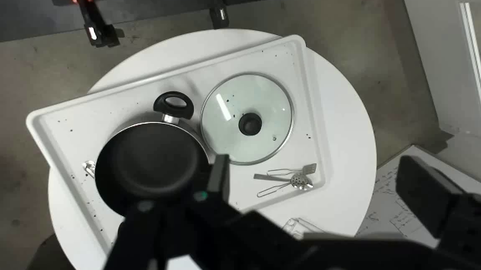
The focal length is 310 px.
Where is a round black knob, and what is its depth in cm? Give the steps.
Position in the image: (251, 120)
Edge pixels: (238, 124), (261, 124)
Apparent size = 261 - 238 = 23 px
True size ≈ 5.9 cm
Distance = focal length * true size / apparent size = 310 * 5.9 / 23 = 79.5 cm
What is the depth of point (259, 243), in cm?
8.5
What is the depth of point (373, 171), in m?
0.932
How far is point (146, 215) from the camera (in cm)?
10.2
